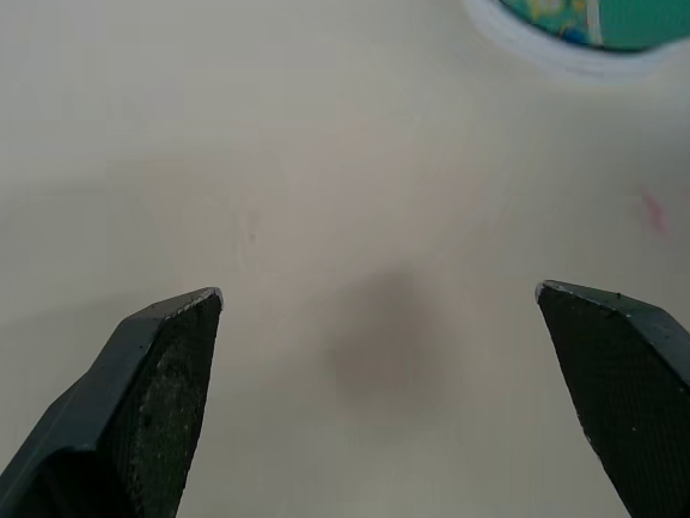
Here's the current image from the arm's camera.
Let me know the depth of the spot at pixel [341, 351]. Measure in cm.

I'd say 14.2 centimetres.

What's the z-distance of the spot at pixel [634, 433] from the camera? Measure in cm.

Around 7.1 centimetres.

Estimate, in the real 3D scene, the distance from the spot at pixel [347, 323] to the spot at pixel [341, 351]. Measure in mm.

The distance is about 10 millimetres.

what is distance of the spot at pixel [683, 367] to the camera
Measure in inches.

Around 2.5 inches.

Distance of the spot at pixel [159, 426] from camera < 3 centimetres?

No

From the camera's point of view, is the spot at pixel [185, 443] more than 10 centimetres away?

No

